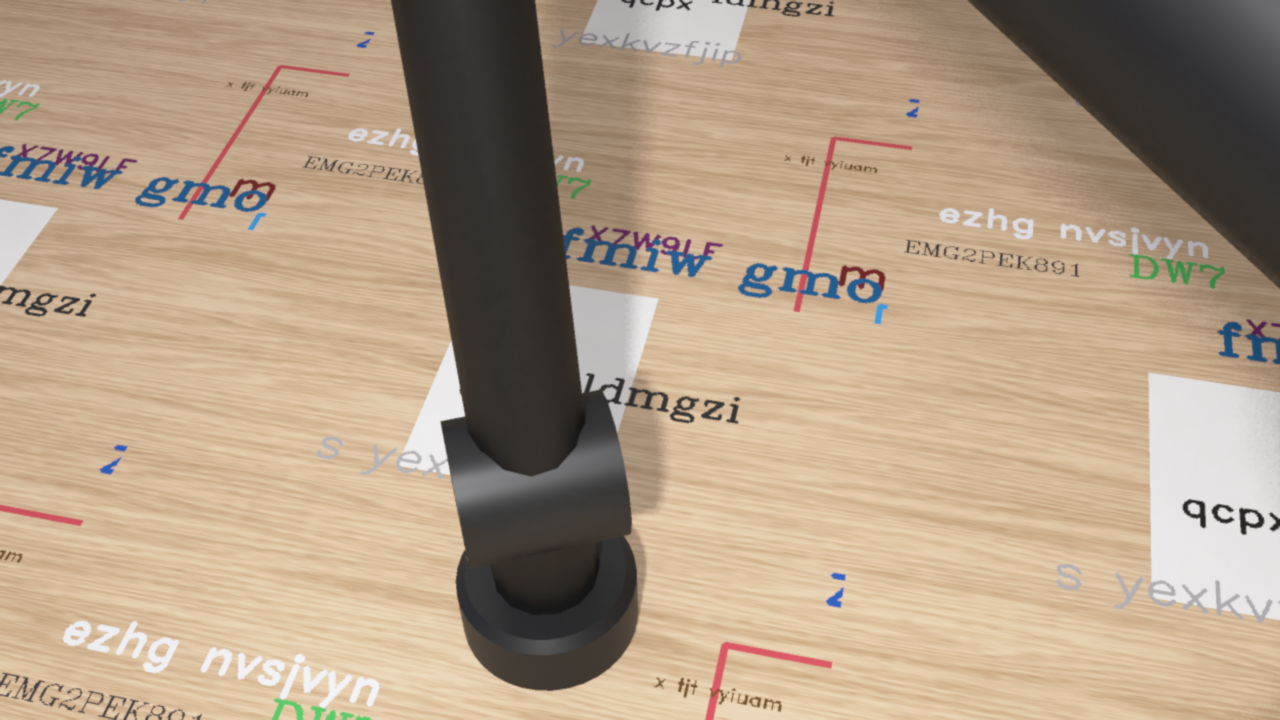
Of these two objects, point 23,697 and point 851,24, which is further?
point 851,24

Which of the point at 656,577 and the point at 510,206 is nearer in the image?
the point at 510,206

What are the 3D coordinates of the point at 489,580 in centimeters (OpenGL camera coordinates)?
(-5.8, -8.5, -55.2)

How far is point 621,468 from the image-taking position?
0.490 metres

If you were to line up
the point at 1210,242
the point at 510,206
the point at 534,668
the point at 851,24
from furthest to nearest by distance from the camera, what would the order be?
1. the point at 851,24
2. the point at 1210,242
3. the point at 534,668
4. the point at 510,206

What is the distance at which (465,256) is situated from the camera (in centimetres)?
43.8

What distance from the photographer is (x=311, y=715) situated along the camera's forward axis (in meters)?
0.553

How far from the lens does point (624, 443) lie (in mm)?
642

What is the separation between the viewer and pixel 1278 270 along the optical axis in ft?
0.604

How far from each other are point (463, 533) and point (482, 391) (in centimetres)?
5.1

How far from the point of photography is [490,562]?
0.500 m

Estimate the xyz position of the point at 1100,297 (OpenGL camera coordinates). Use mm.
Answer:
(226, 31, -698)

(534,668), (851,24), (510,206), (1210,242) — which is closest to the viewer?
(510,206)

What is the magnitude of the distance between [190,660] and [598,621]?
0.169 m

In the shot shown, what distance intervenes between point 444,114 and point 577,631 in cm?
21.6

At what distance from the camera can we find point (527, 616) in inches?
21.31

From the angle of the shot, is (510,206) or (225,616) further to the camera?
(225,616)

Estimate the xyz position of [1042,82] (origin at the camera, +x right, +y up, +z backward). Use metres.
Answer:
(0.230, 0.159, -0.814)

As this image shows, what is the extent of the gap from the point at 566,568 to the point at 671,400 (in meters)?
0.153

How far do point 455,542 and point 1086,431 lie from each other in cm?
28.6

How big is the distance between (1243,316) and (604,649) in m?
0.361

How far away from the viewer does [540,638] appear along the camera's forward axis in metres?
0.535

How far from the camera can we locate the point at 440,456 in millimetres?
638
